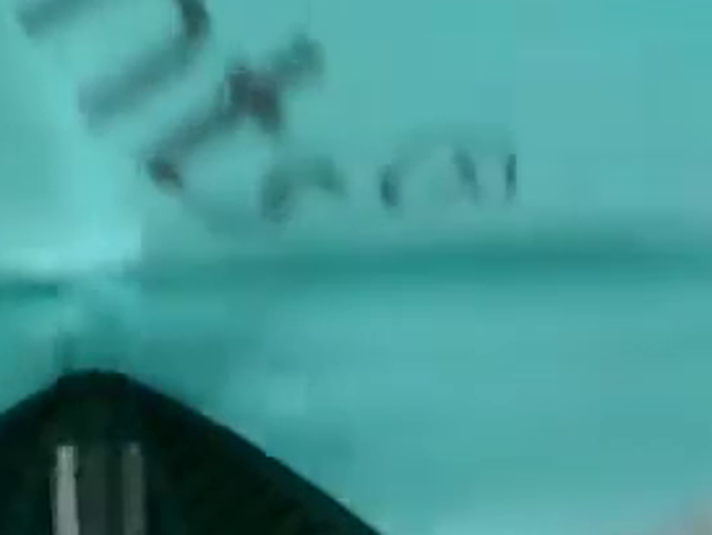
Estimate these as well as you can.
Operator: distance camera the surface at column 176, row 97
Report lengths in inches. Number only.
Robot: 4.1
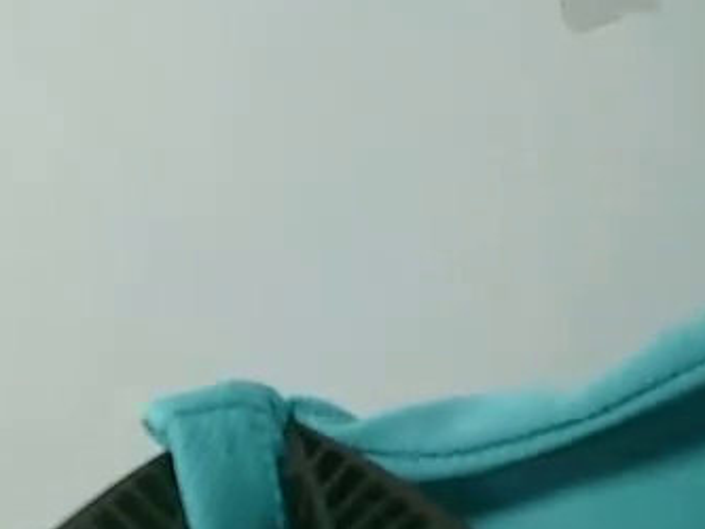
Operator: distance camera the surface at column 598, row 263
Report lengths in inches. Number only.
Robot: 24.9
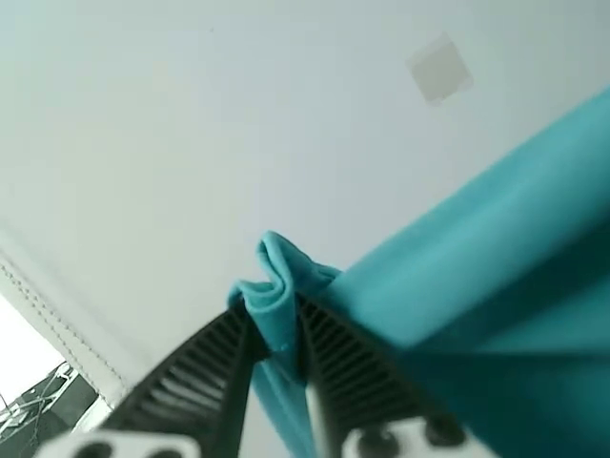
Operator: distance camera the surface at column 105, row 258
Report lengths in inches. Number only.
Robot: 21.0
